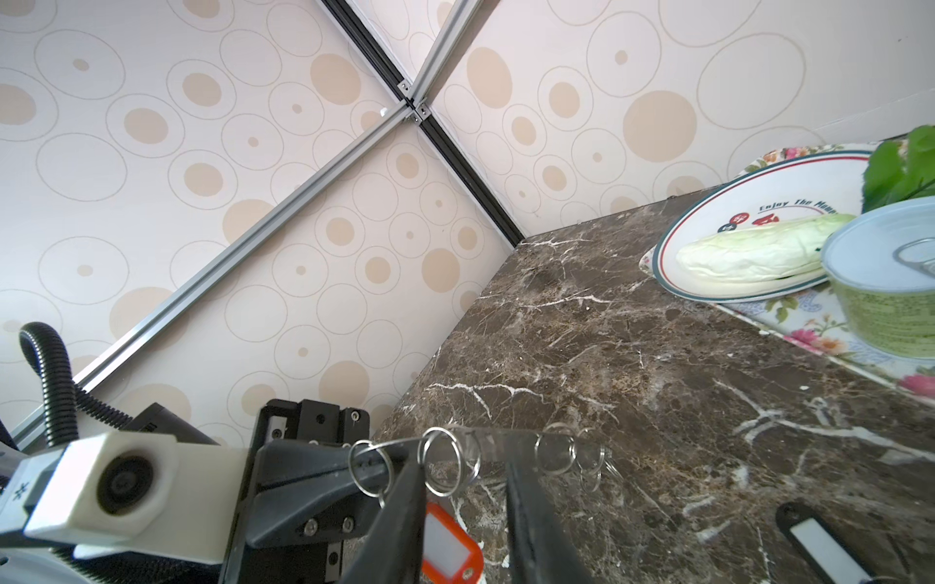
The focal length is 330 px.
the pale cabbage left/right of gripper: Right
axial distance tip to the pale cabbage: 18.9 centimetres
